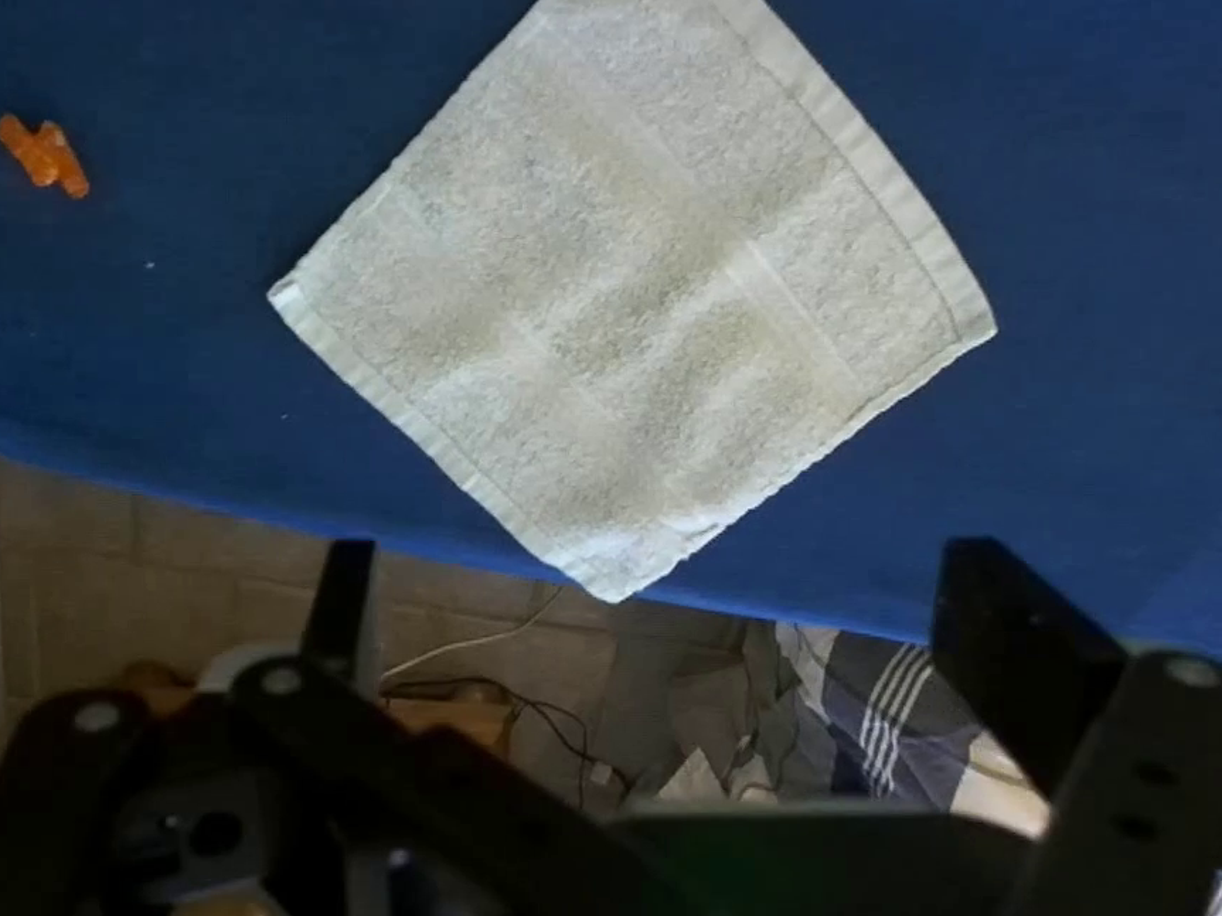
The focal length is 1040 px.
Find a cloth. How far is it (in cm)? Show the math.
Pixel: (636, 268)
Edge pixels: (431, 456), (845, 97)
Size in the image = sqrt((845 - 431)^2 + (456 - 97)^2) = 548 px
Actual size ≈ 23.2 cm
Distance = focal length * actual size / size in the image = 1040 * 23.2 / 548 = 44.0 cm
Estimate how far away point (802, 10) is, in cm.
40.7
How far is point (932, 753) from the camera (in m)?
0.877
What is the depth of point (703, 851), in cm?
9.0
